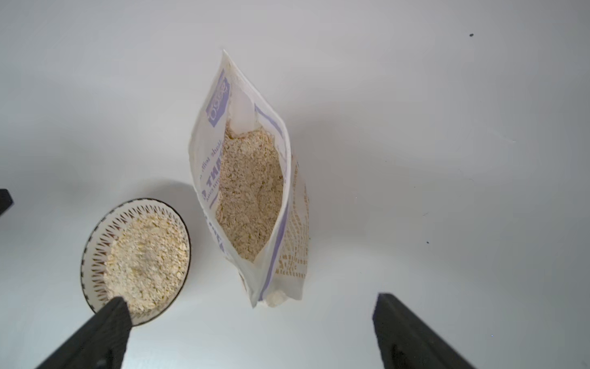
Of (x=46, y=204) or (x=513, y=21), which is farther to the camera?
(x=513, y=21)

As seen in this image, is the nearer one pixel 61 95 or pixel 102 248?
pixel 102 248

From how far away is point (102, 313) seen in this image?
0.08 metres

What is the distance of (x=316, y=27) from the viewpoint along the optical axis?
0.45m

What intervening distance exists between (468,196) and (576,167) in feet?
0.45

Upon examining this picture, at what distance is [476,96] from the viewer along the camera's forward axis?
41.1 cm

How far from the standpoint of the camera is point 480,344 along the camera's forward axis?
0.32 m

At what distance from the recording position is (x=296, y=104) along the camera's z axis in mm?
397

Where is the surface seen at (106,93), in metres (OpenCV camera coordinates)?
(-0.306, -0.137, 0.392)

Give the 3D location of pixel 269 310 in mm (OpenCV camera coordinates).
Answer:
(-31, 128, 312)

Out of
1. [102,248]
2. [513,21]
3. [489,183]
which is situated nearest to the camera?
[102,248]

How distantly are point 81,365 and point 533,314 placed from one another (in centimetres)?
39.8

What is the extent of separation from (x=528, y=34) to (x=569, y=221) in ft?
0.89

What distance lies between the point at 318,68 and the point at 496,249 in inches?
12.08

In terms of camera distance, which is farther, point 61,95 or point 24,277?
point 61,95

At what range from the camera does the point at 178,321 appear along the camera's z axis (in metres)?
0.30

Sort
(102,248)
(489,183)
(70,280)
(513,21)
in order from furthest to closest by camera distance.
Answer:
(513,21) > (489,183) > (70,280) > (102,248)

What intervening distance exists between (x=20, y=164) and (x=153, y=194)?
0.726 feet

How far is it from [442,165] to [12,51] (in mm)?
736

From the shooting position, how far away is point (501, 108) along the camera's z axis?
406 millimetres

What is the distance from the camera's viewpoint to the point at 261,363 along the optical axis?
0.975ft

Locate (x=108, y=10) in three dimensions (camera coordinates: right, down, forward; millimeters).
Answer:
(-357, -312, 451)

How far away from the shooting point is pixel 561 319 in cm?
32.7
